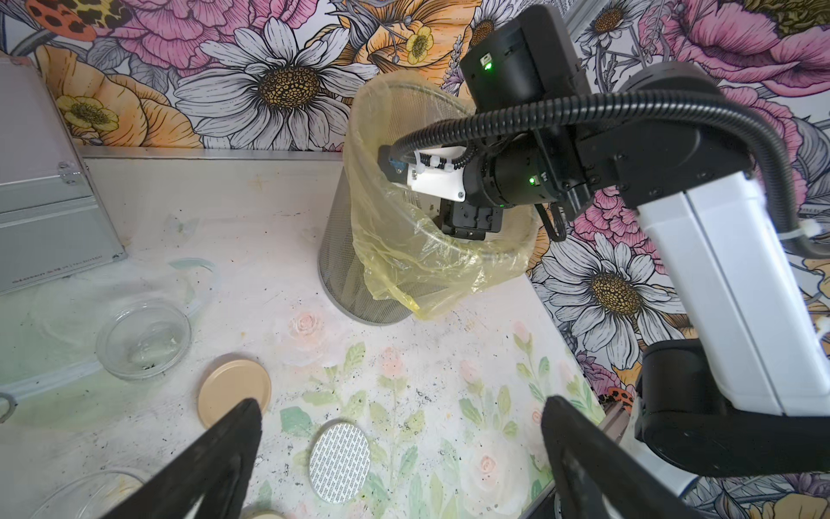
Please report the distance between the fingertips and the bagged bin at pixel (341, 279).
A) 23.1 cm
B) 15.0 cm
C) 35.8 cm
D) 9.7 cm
C
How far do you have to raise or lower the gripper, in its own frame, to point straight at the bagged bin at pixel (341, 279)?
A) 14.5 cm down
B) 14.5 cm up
A
